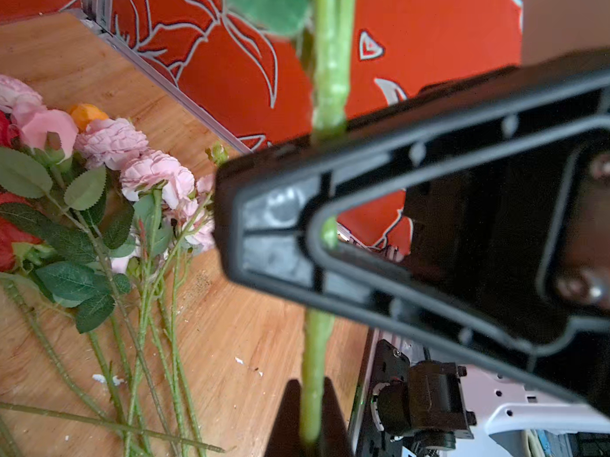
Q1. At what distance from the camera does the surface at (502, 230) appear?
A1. It's roughly 6.5 cm from the lens.

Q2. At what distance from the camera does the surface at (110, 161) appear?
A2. It's roughly 35.2 cm from the lens.

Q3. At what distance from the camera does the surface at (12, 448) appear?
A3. It's roughly 25.1 cm from the lens.

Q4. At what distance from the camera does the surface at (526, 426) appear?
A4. It's roughly 31.3 cm from the lens.

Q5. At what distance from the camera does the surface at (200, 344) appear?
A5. It's roughly 36.6 cm from the lens.

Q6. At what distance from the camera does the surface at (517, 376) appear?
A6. It's roughly 5.9 cm from the lens.

